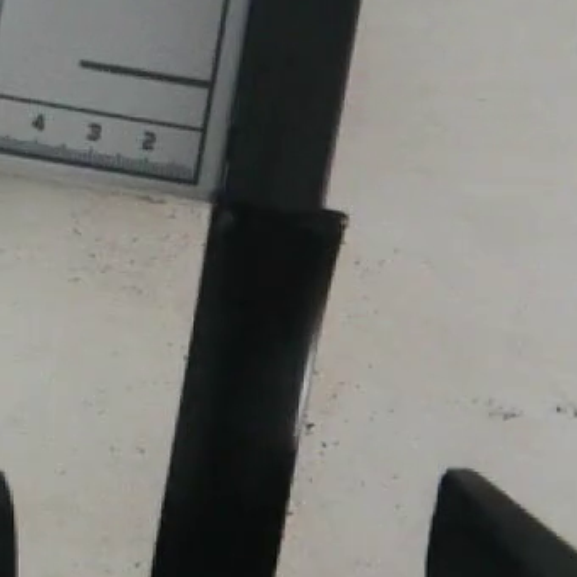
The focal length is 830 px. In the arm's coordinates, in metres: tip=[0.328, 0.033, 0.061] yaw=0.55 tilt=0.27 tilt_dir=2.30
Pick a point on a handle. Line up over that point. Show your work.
Handle: pixel (240, 496)
Going straight down, the gripper lands at: (224, 525)
Gap right in the picture ≈ 0.003 m
Gap up in the picture ≈ 0.010 m
Picture right, in the arm's axes = (cos(yaw), sin(yaw)) = (cos(0.55), sin(0.55)) = (0.853, 0.523)
Picture up, in the arm's axes = (-sin(yaw), cos(yaw)) = (-0.523, 0.853)
Move = gap right · picture right + gap up · picture up = 0.003 · (0.853, 0.523) + 0.010 · (-0.523, 0.853) = (-0.003, 0.010) m
Target = tip + move = (0.328, 0.033) + (-0.003, 0.010) = (0.325, 0.043) m
Distance to move = √((-0.003)² + 0.010²) = 0.010 m
Lined up before the move (within 0.02 m)? 0.010 < 0.02, so yes
